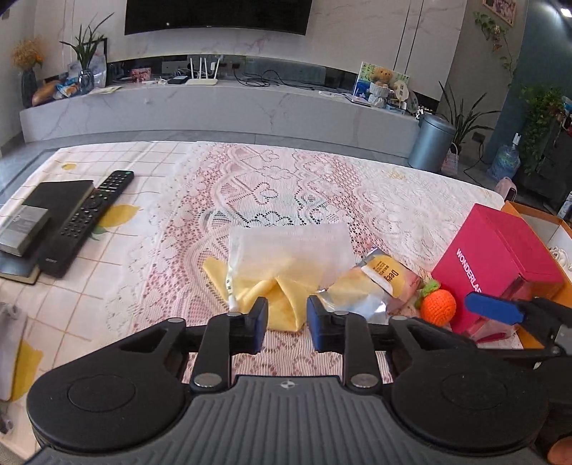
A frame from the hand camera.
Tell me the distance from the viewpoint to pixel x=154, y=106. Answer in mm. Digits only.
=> 1364
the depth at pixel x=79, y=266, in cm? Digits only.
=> 24.1
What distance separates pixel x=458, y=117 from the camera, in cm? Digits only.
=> 161.1
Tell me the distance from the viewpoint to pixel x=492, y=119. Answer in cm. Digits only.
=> 171.4
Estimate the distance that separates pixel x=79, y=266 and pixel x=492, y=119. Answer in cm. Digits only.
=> 281.2
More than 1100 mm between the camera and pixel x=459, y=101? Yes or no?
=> Yes.
